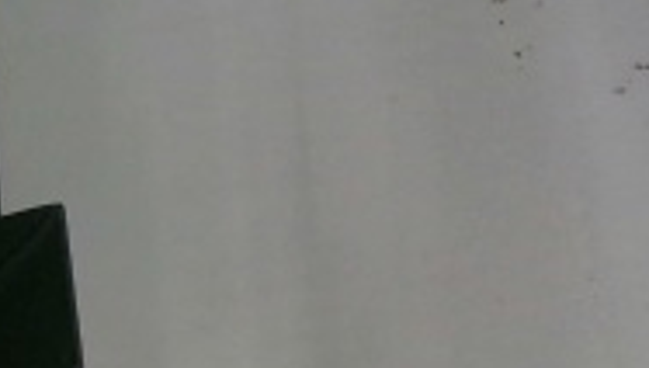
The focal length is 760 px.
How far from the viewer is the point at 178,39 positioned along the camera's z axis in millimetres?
270

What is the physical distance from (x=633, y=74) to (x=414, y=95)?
85 mm

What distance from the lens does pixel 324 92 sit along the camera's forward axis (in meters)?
0.272

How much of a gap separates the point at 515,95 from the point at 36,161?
172mm

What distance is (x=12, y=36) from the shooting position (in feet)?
0.874

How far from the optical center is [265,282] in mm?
263

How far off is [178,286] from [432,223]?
3.59 inches

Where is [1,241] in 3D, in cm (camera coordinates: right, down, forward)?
(-3.6, 0.6, 8.6)

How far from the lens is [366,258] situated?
0.266m

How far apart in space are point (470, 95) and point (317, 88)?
0.184 feet

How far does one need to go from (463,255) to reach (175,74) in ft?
0.396

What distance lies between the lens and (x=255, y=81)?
0.270 metres

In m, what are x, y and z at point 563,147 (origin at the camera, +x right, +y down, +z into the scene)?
(0.089, -0.013, 0.276)

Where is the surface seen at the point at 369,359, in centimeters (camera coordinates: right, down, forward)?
(1.6, 6.1, 26.2)

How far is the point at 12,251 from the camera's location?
0.272ft

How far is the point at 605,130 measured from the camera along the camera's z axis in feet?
0.912

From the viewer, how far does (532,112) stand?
277mm

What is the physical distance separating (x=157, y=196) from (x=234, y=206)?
0.026 m
